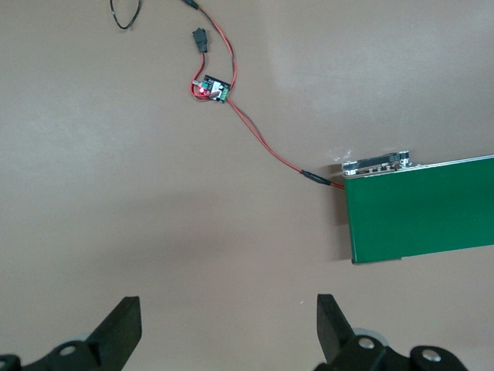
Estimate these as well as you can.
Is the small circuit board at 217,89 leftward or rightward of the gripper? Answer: left
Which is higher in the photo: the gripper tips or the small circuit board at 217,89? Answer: the small circuit board at 217,89
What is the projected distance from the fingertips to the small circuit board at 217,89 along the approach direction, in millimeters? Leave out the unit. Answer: 383
